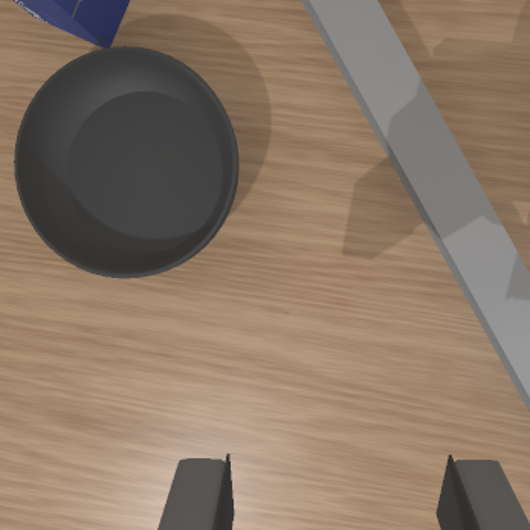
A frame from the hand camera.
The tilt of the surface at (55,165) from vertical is 46°.
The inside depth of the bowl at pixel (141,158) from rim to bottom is 18 mm.
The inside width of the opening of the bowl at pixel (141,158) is 86 mm.
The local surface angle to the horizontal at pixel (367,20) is 0°.
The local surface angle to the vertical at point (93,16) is 0°.
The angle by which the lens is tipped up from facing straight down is 10°.
